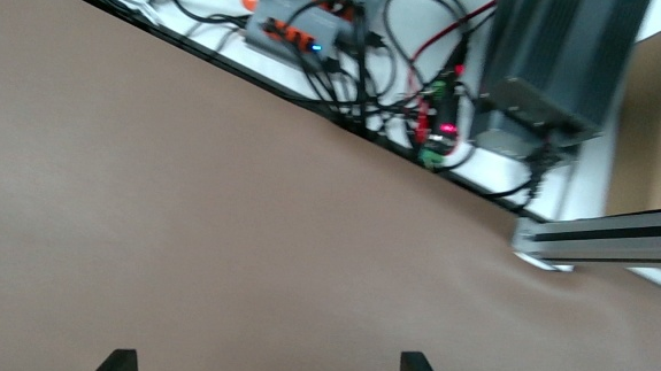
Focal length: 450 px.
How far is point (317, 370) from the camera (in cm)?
47.8
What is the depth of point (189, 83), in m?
0.49
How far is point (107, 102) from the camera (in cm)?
47.0
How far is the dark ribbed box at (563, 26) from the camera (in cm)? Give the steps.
Real span ≈ 15.0 cm
Edge pixels: (498, 6), (632, 49)
Span in the image = √((632 - 498)² + (49 - 6)²) = 141 px
Distance from the camera = focal length × real span / span in the image = 450 × 15.0 / 141 = 47.9 cm
